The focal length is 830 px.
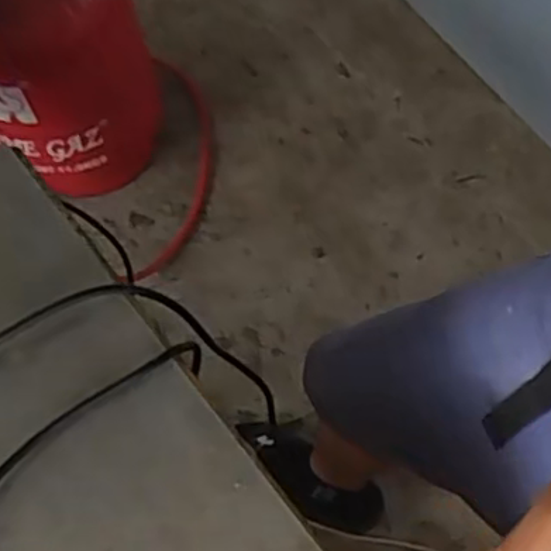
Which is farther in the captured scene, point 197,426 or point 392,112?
point 392,112

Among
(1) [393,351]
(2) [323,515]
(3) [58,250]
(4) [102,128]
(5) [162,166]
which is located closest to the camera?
(3) [58,250]

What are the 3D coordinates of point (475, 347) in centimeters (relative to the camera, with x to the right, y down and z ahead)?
(13.8, 5.0, 56.0)

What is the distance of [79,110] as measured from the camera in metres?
1.272

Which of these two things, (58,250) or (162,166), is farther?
(162,166)

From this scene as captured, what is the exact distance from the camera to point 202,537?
471 millimetres

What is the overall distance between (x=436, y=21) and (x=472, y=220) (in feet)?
1.263

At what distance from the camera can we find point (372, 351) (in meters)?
0.656

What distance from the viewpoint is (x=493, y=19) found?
1522 mm

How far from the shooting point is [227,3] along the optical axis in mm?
1675

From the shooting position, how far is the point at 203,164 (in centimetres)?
151.6

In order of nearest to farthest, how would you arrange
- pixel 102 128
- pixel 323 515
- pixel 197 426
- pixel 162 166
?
pixel 197 426 → pixel 323 515 → pixel 102 128 → pixel 162 166

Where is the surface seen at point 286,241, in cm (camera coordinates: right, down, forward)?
(2.1, -5.7, 145.1)

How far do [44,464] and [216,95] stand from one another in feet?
3.898

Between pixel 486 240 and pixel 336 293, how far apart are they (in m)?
0.273

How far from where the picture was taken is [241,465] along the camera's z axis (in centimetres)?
48.7

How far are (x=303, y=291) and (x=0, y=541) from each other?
36.23 inches

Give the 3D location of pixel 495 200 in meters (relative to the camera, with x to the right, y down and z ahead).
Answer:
(0.382, -0.128, 1.427)

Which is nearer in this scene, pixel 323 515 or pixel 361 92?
pixel 323 515

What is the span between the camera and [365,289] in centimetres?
136.8

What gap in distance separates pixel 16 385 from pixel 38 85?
2.518ft

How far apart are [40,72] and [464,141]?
0.724 meters

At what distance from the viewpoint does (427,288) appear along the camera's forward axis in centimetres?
136.6
